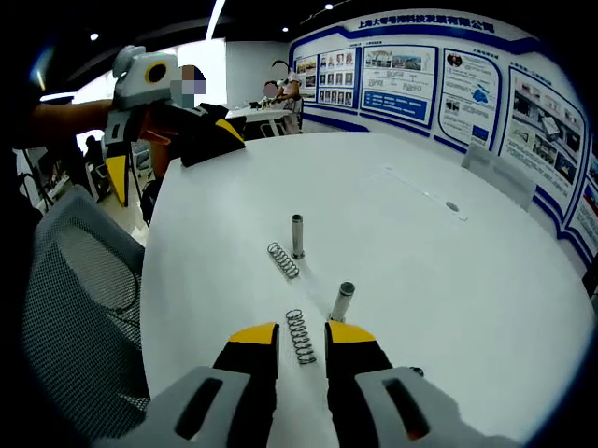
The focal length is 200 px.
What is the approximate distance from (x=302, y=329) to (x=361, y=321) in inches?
2.32

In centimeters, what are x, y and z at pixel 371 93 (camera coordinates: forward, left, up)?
(211.9, -95.0, 189.7)

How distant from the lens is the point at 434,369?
12.1 cm

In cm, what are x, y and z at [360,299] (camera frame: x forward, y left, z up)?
(19.5, -6.1, -7.3)

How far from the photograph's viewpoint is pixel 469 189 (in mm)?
470

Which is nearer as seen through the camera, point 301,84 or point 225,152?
point 225,152

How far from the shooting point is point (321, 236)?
27.4cm

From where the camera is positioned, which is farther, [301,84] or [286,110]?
[301,84]

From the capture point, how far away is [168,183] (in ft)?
1.408

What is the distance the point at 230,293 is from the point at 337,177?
1.123 ft

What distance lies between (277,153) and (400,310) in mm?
545

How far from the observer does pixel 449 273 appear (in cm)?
21.4

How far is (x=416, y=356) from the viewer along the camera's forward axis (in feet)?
0.449

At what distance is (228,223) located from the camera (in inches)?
11.58

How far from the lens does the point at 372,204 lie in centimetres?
34.5

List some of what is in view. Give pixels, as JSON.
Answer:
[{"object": "mesh chair", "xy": [75, 309]}]

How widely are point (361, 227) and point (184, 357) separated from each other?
285mm

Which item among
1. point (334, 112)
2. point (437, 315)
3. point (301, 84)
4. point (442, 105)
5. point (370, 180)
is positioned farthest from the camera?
point (301, 84)
